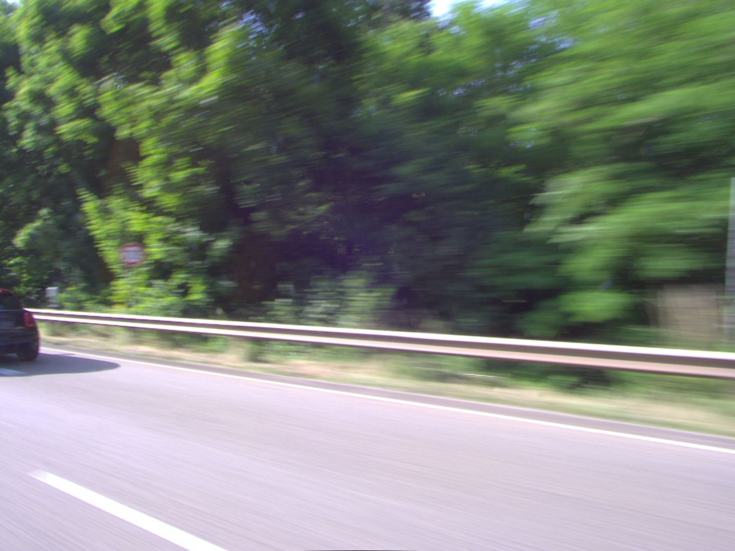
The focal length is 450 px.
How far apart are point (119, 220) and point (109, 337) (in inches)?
183

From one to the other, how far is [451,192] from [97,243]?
1436cm

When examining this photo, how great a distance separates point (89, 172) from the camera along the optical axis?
52.8ft

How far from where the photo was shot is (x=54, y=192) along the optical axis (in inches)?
709

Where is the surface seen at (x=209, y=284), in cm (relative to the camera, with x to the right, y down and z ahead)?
(-522, 29, 1479)

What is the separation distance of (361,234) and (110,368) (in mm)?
6960

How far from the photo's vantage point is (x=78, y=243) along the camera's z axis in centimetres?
1691

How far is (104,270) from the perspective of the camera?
1793 cm

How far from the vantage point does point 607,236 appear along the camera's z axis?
8509 millimetres

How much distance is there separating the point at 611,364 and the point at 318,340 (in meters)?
4.57

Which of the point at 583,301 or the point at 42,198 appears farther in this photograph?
the point at 42,198

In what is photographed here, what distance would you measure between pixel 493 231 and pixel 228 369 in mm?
6663

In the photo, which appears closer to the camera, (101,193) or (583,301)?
(583,301)

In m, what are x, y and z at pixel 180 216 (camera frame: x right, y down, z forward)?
(-6.54, -2.00, 15.69)

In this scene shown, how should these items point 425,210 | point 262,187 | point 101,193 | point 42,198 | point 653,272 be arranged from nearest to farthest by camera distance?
1. point 653,272
2. point 262,187
3. point 425,210
4. point 101,193
5. point 42,198

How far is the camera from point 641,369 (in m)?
5.55

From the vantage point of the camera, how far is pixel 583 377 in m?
10.1

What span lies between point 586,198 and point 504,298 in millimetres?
3593

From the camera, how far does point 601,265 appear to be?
8.69m

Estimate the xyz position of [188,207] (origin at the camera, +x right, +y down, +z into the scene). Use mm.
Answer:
(-5635, -2041, 14073)

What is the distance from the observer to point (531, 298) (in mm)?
13483

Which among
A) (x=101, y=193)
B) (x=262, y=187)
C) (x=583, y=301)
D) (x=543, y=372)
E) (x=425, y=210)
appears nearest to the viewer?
(x=583, y=301)

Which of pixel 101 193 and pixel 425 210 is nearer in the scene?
pixel 425 210
